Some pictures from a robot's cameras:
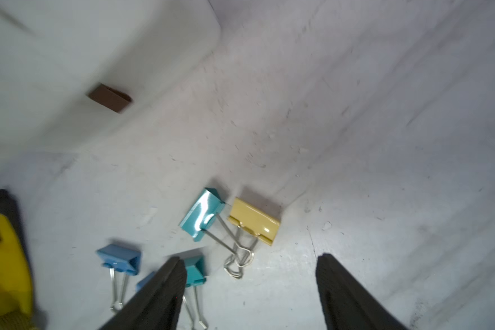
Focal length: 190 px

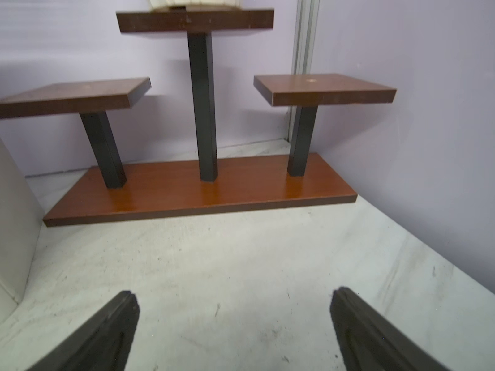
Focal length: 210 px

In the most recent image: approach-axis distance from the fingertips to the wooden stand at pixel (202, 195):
227 millimeters
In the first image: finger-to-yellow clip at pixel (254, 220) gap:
99 millimeters
